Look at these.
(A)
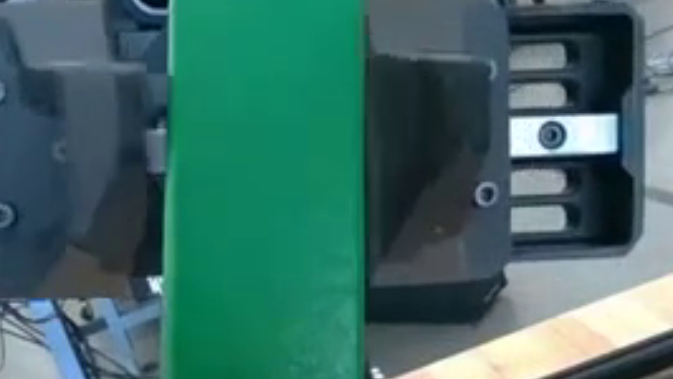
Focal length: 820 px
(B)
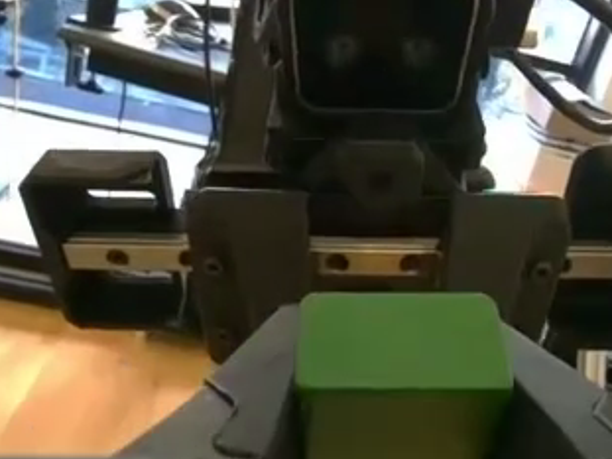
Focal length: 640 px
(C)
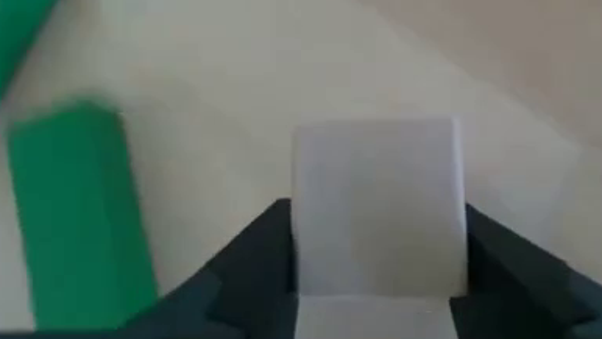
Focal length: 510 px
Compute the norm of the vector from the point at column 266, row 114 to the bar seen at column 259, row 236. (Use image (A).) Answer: Approx. 14 millimeters.
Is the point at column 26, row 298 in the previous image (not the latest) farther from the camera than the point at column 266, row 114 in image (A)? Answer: Yes.
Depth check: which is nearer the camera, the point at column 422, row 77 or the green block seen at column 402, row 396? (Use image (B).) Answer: The green block seen at column 402, row 396.
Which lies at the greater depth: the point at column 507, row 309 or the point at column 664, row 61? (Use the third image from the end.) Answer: The point at column 664, row 61.
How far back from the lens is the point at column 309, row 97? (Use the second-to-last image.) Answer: Approx. 169 millimeters.
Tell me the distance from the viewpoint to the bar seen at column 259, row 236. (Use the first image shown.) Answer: Approx. 94 millimeters.
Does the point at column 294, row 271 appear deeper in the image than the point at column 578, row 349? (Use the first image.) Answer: No.
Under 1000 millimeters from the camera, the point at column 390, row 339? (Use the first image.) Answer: No.
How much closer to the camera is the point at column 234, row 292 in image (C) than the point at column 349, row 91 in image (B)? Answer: 102 millimeters.
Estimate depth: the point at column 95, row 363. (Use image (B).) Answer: Approx. 559 millimeters.
